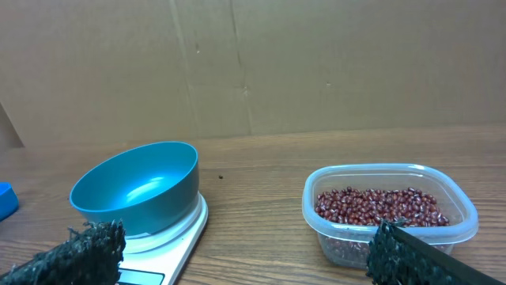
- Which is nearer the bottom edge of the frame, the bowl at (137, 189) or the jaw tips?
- The jaw tips
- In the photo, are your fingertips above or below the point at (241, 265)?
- Above
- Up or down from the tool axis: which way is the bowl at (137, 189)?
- Down
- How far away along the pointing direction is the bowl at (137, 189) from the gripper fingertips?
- About 10.5 inches
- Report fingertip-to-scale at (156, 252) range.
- About 10.5 inches
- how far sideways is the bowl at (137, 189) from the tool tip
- Left by 7.2 inches
